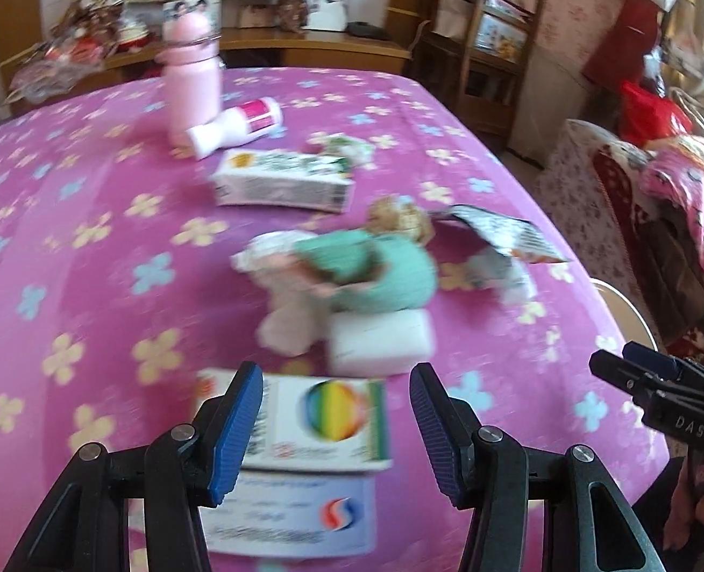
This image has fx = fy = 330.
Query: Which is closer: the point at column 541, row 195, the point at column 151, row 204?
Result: the point at column 151, row 204
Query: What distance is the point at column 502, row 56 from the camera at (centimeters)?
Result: about 113.6 centimeters
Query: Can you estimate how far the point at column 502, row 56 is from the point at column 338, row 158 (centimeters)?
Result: about 144.1 centimeters
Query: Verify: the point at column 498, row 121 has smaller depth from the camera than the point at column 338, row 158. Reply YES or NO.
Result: NO
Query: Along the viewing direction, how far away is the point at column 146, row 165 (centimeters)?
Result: about 31.3 centimeters
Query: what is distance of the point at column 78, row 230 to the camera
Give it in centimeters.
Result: about 23.9 centimeters
